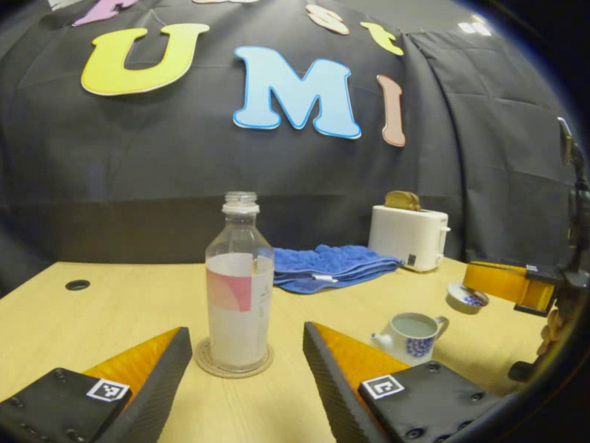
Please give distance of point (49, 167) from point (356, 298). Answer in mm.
774 mm
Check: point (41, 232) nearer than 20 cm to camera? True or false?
false
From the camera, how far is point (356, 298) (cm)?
43.6 cm
